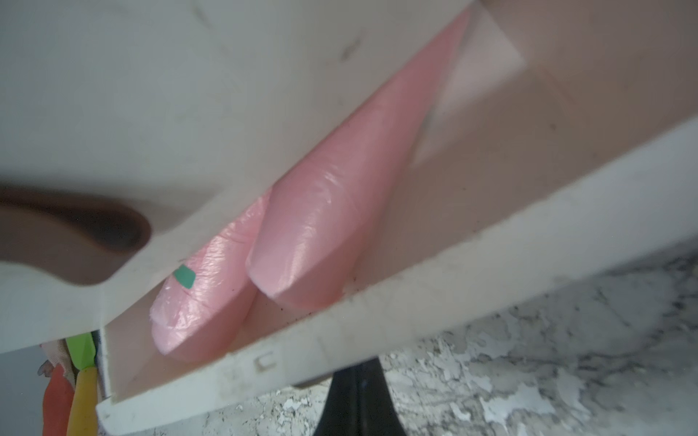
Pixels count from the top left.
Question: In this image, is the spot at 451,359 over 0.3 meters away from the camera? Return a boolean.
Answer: false

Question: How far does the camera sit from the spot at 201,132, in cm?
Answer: around 4.9 centimeters

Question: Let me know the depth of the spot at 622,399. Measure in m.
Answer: around 0.091 meters

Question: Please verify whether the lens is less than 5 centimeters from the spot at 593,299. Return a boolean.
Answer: false

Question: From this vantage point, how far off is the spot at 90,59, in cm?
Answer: around 3.4 centimeters

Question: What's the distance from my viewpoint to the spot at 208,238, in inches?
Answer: around 3.6 inches

